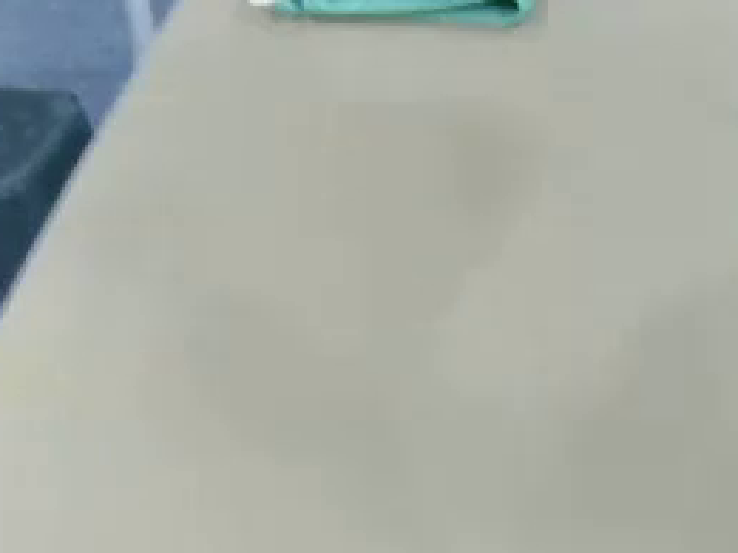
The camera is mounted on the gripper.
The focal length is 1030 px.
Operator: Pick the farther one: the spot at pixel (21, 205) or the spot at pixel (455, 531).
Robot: The spot at pixel (21, 205)
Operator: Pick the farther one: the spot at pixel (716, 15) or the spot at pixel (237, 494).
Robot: The spot at pixel (716, 15)
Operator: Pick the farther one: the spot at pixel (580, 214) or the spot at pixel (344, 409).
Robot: The spot at pixel (580, 214)
